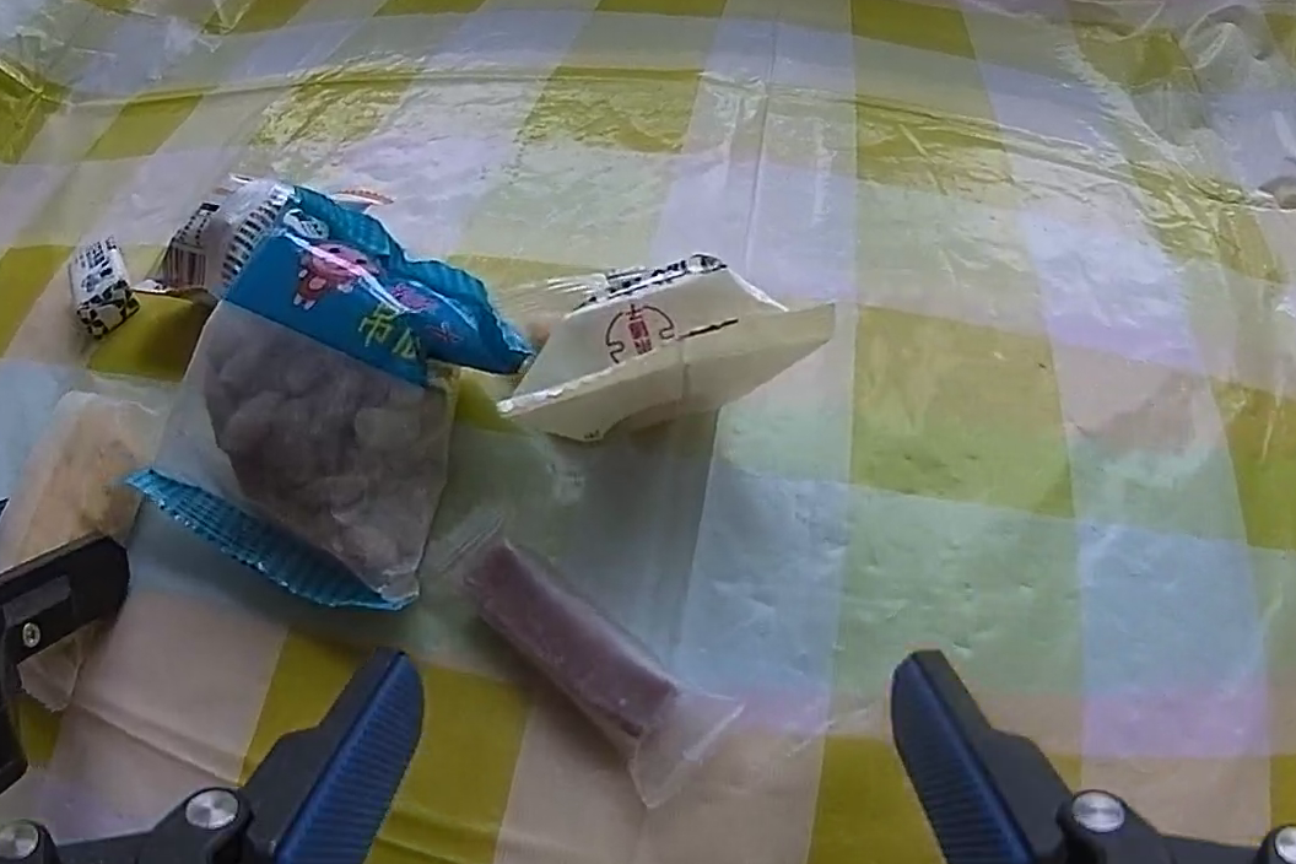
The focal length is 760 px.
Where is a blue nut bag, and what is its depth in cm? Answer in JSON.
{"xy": [302, 453], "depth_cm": 13.2}
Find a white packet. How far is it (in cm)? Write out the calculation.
Position in the image: (643, 347)
Endpoints: (527, 368), (834, 314)
Apparent size = sqrt((834 - 527)**2 + (368 - 314)**2) = 312 px
Physical size ~ 5.9 cm
Distance = focal length * physical size / apparent size = 760 * 5.9 / 312 = 14.4 cm
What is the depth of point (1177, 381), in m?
0.179
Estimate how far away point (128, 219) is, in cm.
22.6
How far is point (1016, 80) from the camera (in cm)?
26.3
